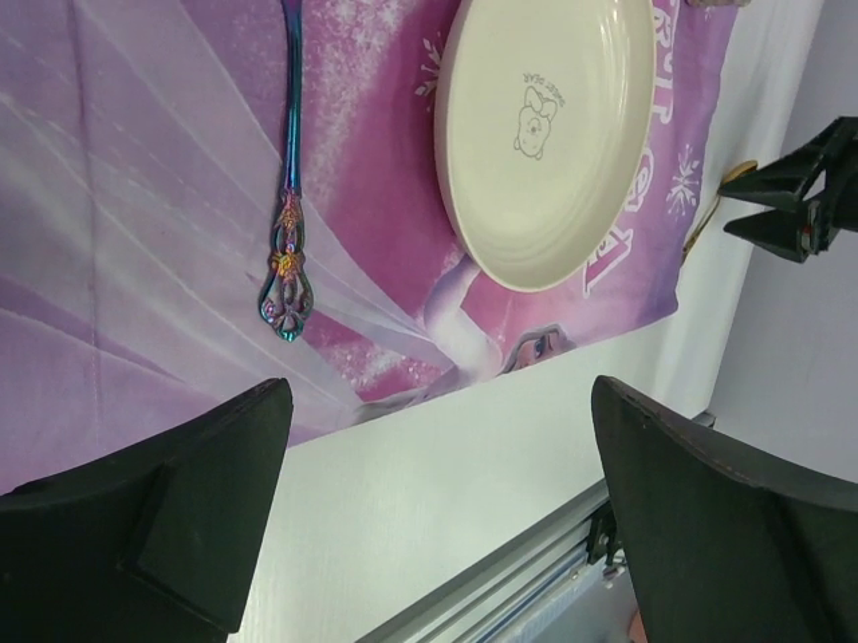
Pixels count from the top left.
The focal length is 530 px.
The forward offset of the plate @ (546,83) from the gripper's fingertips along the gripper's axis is 0.218 meters.
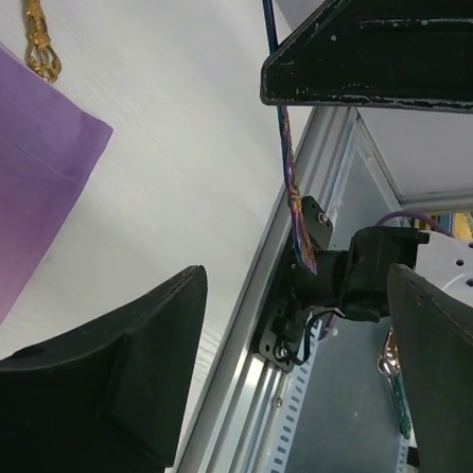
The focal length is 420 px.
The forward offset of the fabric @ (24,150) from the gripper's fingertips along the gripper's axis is 0.105 meters.
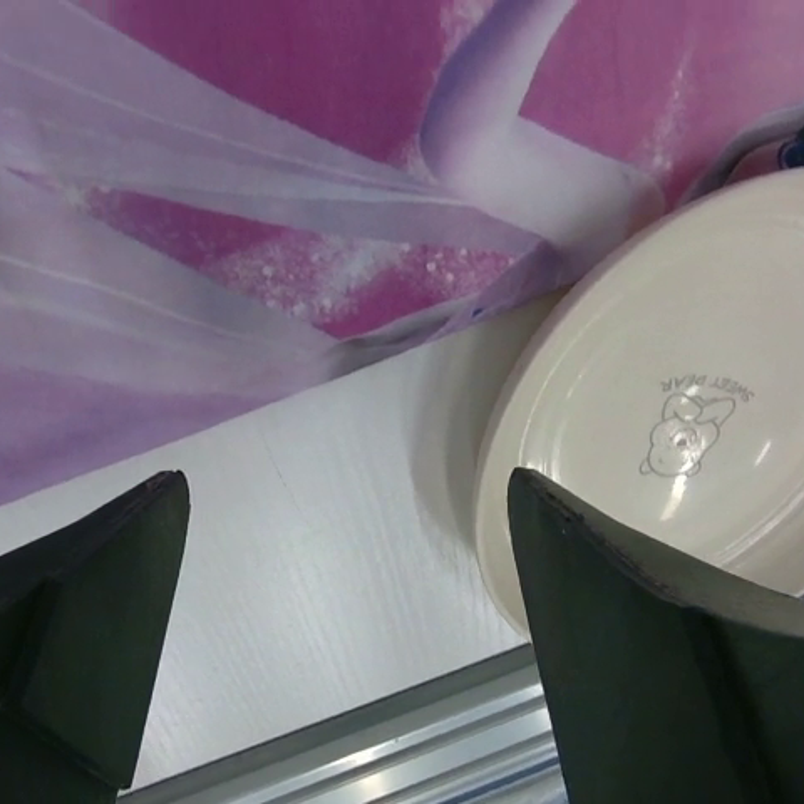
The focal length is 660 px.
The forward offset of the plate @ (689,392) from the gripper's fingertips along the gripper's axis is 0.082 meters.
